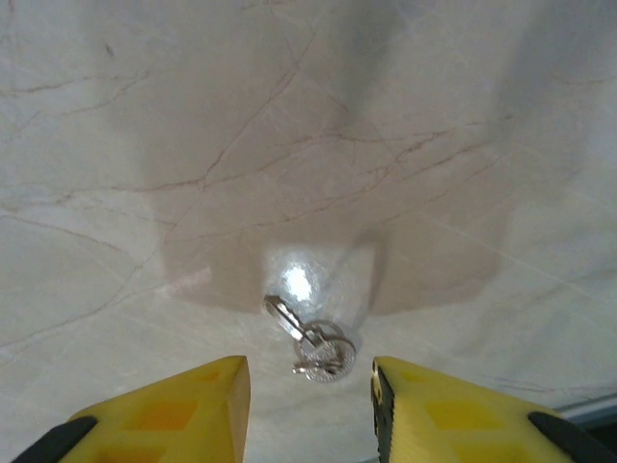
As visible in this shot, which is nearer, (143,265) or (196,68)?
(196,68)

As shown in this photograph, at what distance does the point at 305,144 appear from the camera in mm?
86

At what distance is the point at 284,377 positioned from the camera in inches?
4.62

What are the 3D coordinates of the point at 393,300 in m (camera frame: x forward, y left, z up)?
(0.104, -0.025, -0.019)

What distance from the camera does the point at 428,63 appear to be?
7.9 cm

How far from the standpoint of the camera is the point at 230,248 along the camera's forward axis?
0.098m

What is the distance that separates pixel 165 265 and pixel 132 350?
3.3 centimetres

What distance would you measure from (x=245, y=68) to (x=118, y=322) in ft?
0.261

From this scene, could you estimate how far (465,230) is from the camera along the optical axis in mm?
95

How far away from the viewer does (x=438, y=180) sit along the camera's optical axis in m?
0.089

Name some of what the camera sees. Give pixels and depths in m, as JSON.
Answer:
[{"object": "small grey key", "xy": [310, 338], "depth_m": 0.110}]

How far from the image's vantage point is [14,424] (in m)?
0.130

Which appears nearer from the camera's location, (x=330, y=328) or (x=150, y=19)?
(x=150, y=19)

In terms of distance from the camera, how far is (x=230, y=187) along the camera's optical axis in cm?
9.1

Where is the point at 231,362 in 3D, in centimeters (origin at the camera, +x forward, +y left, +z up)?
(8.6, 1.6, -2.9)

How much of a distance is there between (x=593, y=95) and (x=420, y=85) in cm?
3.7

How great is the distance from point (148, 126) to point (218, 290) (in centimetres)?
4.6
